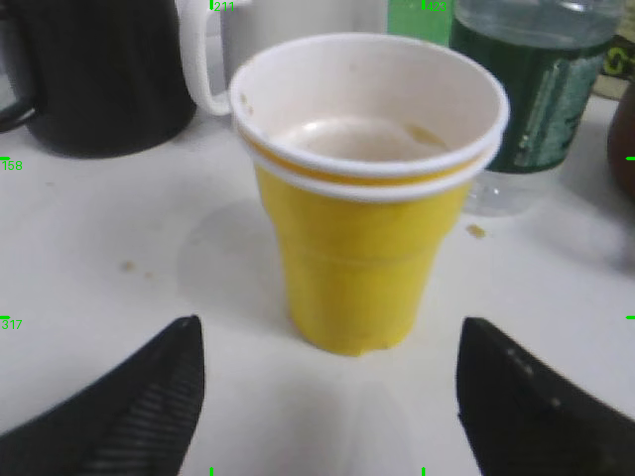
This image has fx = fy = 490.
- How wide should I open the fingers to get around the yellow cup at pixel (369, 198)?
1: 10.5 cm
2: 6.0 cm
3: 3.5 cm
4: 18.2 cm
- 2: 6.0 cm
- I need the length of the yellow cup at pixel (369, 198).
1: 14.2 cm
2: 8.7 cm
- 2: 8.7 cm
